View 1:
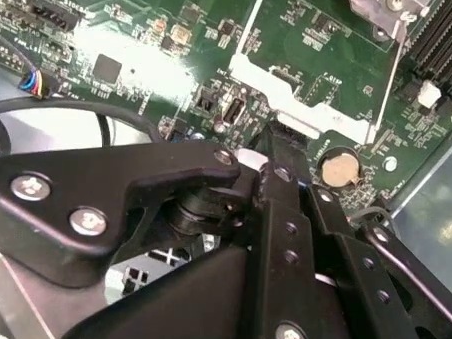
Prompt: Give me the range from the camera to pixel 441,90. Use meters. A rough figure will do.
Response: 0.17 m.

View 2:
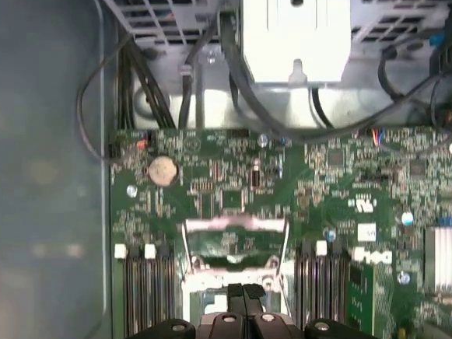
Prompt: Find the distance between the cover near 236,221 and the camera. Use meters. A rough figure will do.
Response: 0.22 m.

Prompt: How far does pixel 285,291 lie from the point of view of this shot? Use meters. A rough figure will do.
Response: 0.22 m.

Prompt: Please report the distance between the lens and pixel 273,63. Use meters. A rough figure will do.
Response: 0.14 m.

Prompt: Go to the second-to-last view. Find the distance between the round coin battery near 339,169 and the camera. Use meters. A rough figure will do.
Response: 0.20 m.

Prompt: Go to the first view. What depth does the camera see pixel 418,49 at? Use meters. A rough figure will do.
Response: 0.17 m.

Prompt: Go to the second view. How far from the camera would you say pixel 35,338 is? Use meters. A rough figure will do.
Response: 0.14 m.

